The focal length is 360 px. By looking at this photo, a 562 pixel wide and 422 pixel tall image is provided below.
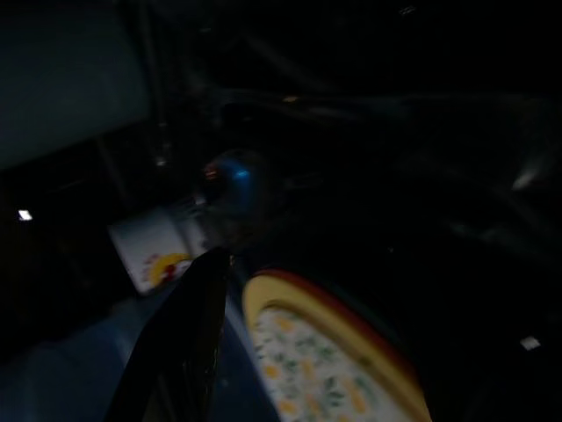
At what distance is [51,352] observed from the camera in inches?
15.18

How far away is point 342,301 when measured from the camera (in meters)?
0.136

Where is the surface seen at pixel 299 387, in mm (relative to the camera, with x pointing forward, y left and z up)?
(204, -8, -101)

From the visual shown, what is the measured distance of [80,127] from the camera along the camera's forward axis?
1.008ft

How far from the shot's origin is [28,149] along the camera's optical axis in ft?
0.958

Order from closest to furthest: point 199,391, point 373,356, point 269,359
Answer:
point 199,391 < point 373,356 < point 269,359

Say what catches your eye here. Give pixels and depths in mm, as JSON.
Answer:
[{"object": "white cup", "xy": [154, 255], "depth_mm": 365}, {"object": "flower-patterned plate", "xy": [324, 360], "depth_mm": 165}]

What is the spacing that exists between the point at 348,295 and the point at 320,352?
4.6 centimetres

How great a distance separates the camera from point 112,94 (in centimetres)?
30.6

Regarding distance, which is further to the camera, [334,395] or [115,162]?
[115,162]

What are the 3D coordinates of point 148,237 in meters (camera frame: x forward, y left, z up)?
(0.365, 0.138, -0.027)

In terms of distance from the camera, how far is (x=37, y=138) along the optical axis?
11.46 inches

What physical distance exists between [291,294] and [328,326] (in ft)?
0.091

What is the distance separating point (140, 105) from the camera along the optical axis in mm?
327

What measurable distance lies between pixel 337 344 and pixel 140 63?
286mm

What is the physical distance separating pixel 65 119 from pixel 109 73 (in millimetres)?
53

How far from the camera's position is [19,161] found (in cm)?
29.6

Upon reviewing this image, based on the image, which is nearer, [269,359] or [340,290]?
[340,290]
